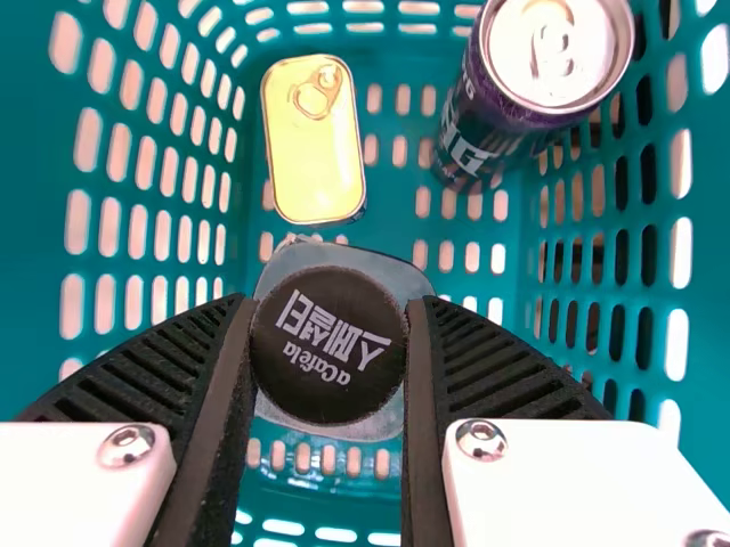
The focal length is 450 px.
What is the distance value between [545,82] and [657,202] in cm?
6.7

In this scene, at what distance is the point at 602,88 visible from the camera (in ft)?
0.512

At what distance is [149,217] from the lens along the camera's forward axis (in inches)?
8.63

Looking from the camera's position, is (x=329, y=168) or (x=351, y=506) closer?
(x=329, y=168)

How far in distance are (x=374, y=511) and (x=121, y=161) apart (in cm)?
26.2

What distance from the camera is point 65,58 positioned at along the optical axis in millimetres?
165

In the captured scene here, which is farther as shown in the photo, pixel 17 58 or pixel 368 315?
pixel 17 58

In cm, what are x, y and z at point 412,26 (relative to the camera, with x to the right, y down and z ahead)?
(3.0, -15.3, 28.2)

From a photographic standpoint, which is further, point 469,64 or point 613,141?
point 613,141

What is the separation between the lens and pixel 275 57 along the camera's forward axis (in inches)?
11.95

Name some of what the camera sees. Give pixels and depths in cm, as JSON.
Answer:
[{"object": "rounded-corner tin", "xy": [314, 149], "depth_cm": 26.5}, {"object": "cylindrical can", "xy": [559, 57], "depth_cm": 15.9}]

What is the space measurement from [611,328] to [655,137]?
0.274 feet

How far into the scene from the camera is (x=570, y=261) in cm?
23.9

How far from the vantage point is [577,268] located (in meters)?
0.238

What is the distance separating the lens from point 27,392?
0.158 m

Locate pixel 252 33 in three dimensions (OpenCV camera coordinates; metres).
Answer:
(-0.071, -0.148, 0.281)

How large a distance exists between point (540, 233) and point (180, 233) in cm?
21.3

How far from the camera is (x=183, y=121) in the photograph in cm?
24.0
